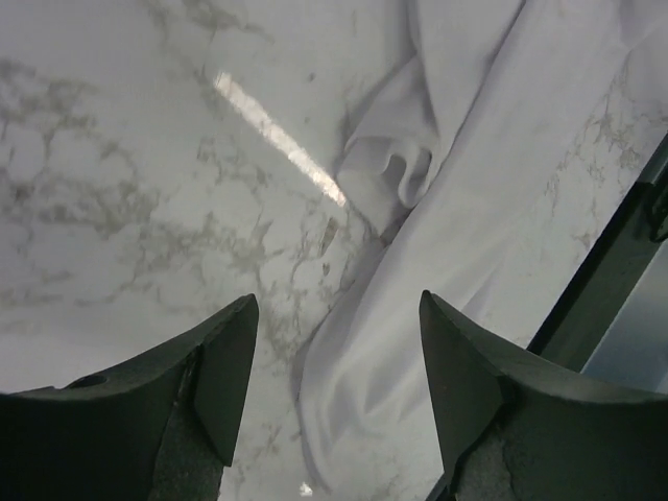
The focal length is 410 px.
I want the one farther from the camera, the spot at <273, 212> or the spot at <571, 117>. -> the spot at <571, 117>
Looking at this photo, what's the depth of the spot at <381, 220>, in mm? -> 276 millimeters
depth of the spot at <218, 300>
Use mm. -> 229 millimeters
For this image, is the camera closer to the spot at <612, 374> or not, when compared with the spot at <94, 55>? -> no
